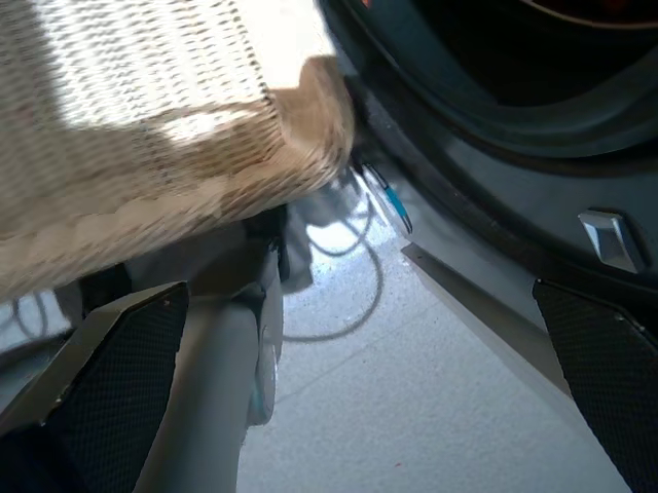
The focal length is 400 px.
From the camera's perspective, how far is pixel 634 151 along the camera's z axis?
0.12 meters

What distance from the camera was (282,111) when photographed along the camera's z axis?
265 millimetres

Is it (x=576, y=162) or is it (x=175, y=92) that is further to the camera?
(x=175, y=92)

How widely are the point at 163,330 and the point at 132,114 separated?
0.672 ft

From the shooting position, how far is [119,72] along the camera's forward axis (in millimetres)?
242

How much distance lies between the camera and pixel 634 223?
132 mm

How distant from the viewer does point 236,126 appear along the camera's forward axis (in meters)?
0.26

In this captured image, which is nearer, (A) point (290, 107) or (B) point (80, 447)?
(B) point (80, 447)

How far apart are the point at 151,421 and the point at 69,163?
0.21m

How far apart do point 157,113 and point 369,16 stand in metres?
0.14

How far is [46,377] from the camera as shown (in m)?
0.06

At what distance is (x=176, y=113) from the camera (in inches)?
9.96

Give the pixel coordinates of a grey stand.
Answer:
[225,359]

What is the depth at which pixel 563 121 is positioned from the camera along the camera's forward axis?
5.41 inches

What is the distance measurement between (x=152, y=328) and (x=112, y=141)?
20.4 centimetres

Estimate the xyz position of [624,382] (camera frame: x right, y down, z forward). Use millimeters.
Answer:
(56, 26, 75)

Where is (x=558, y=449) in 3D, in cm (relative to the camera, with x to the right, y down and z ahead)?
(40.1, 35.2, 68.7)

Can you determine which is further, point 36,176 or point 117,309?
point 36,176
